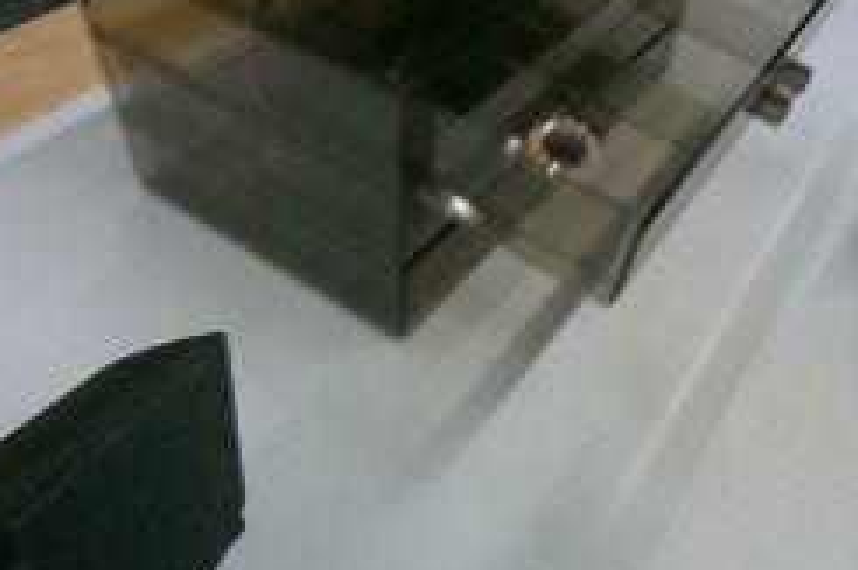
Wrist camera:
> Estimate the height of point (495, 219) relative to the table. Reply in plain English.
Measured up from the table, point (495, 219) is at 7.3 cm.
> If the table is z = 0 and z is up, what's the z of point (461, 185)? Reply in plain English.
Point (461, 185) is 7.8 cm above the table.
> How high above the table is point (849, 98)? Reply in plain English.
Point (849, 98) is 0.0 cm above the table.
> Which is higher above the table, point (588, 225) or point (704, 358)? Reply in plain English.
Of point (588, 225) and point (704, 358), point (588, 225) is higher.
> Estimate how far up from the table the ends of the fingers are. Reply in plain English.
The tool tip's height over the table is 13.1 cm.
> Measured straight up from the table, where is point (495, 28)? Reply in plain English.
Measured up from the table, point (495, 28) is at 9.9 cm.
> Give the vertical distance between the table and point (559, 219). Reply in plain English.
Point (559, 219) is 8.5 cm above the table.
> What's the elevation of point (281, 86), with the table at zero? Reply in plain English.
Point (281, 86) is 8.5 cm above the table.
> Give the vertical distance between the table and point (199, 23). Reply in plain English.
Measured up from the table, point (199, 23) is at 9.3 cm.
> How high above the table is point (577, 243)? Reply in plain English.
Relative to the table, the height of point (577, 243) is 8.1 cm.
